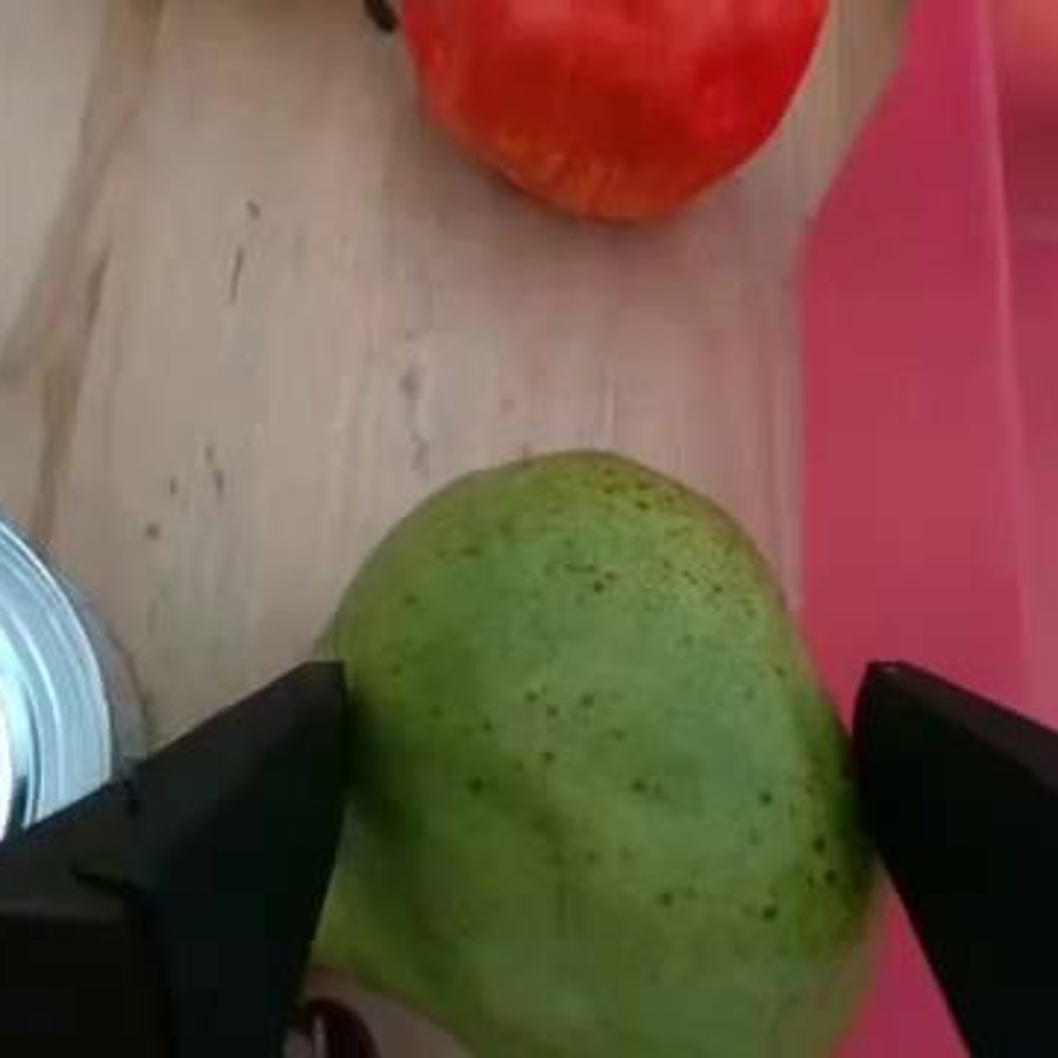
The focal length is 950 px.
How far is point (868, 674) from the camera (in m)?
0.100
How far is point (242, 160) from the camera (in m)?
0.171
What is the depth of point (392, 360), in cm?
16.6
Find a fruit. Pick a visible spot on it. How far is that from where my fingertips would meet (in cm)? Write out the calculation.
Where the fingertips would meet: pixel (595, 695), depth ≈ 10.9 cm
Fruit: pixel (601, 891), depth ≈ 8.6 cm
Ahead = object depth - fingertip depth = 8.6 - 10.9 = -2.3 cm
Right of the fingertips ≈ -0.2 cm
Down from the fingertips ≈ 1.4 cm
Total distance = √(ahead² + right² + down²) = √((-2.3)² + (-0.2)² + 1.4²) = 2.7 cm
